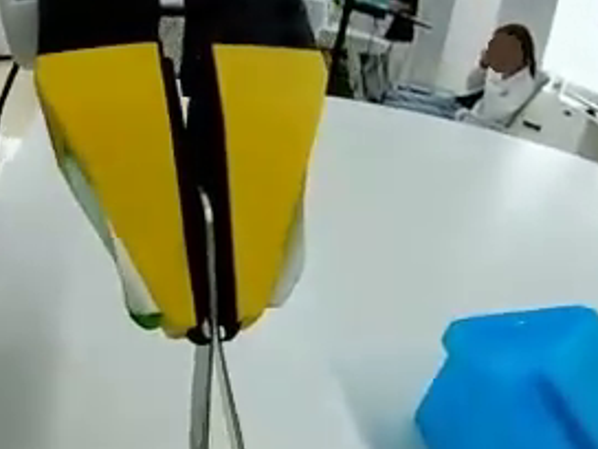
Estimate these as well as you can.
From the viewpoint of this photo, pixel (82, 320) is 200 millimeters away.
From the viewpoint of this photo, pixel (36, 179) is 309 millimeters away.
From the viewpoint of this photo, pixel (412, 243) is 345 millimeters away.
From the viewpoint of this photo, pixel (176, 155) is 67 millimeters away.
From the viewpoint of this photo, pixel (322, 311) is 249 millimeters away.
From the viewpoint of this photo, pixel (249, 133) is 72 millimeters away.
